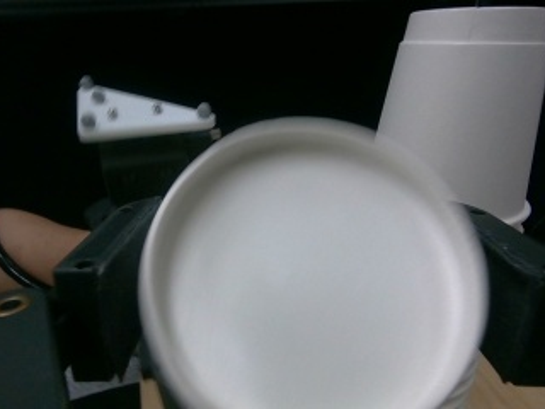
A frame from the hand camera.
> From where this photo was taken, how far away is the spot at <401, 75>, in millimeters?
192 mm.
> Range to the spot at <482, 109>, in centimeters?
17.2 cm.
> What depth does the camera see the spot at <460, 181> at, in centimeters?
17.9 cm.
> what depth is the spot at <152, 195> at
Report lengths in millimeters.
197 mm.
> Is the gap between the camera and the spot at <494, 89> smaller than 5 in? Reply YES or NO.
NO.
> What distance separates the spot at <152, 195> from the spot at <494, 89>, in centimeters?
17.4 cm.
